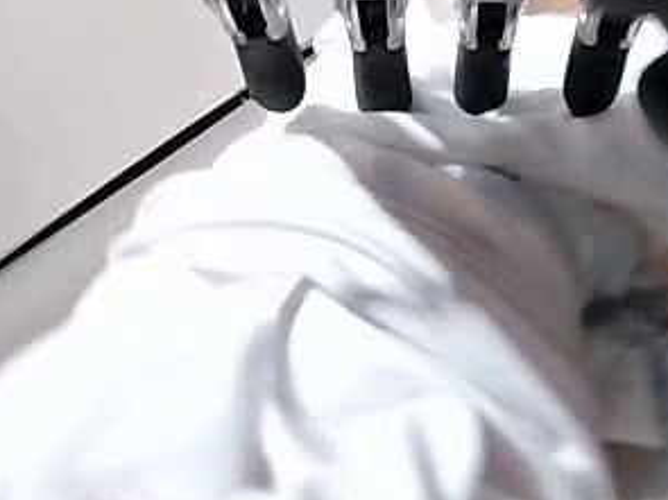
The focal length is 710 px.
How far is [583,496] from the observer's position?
0.12m

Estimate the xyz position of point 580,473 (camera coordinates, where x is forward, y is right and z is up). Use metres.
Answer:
(0.121, 0.044, -0.040)

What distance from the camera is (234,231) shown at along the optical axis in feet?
0.51

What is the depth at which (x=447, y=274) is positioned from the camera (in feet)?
0.46

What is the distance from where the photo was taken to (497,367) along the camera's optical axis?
5.10 inches

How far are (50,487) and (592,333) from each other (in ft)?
0.40

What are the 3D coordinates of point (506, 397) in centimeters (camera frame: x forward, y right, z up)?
(12.6, 3.2, -2.7)

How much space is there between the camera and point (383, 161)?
160 millimetres

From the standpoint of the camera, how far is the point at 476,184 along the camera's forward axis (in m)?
0.16

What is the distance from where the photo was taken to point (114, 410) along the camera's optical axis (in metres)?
0.13

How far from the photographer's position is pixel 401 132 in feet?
0.56

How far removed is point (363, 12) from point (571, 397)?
8.8 centimetres

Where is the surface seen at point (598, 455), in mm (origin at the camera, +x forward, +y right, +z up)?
(126, 49, -38)

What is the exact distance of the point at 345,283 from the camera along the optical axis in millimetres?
140
